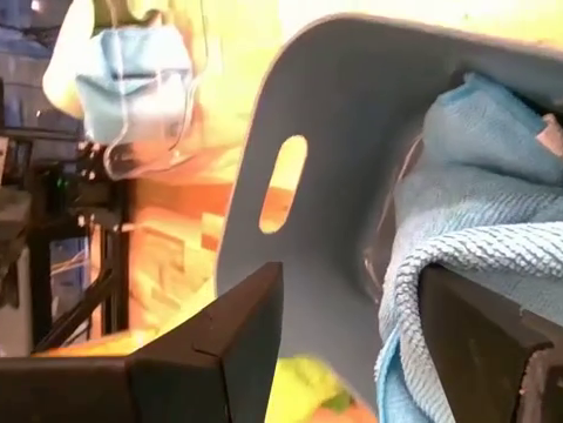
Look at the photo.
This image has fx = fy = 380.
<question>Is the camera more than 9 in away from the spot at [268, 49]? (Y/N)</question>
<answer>Y.</answer>
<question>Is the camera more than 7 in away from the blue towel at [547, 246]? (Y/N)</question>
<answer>N.</answer>
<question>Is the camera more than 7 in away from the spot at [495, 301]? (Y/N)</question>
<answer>N.</answer>
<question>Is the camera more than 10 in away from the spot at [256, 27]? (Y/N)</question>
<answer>Y.</answer>
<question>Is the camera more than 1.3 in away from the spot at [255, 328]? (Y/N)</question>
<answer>Y.</answer>
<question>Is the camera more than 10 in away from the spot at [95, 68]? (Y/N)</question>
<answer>Y.</answer>
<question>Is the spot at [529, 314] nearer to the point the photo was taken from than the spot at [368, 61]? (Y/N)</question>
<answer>Y.</answer>
